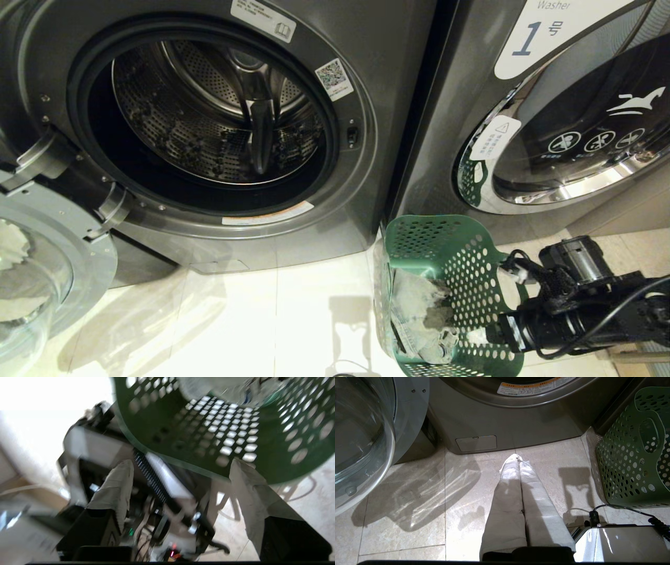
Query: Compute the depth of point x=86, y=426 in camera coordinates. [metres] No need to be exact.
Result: Around 0.45 metres
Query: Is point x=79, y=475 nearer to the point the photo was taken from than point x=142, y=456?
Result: No
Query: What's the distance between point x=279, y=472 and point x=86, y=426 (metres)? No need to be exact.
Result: Around 0.45 metres
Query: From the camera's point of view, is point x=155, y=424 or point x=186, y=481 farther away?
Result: Point x=186, y=481
